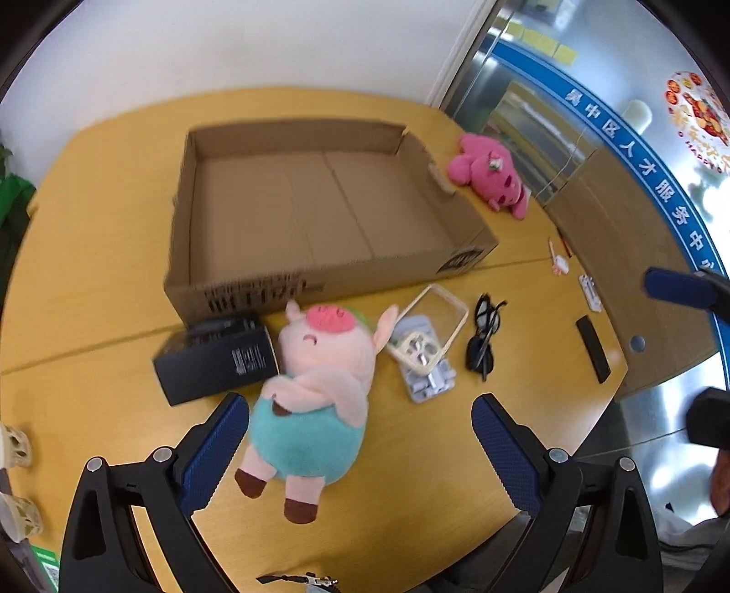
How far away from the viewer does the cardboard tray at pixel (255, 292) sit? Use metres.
0.265
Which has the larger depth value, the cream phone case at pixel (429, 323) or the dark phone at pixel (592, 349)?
dark phone
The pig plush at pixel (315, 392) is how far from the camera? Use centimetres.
20.9
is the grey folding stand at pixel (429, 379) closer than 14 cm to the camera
No.
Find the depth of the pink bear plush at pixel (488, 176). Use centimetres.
51.5
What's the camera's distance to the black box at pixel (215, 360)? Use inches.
8.0
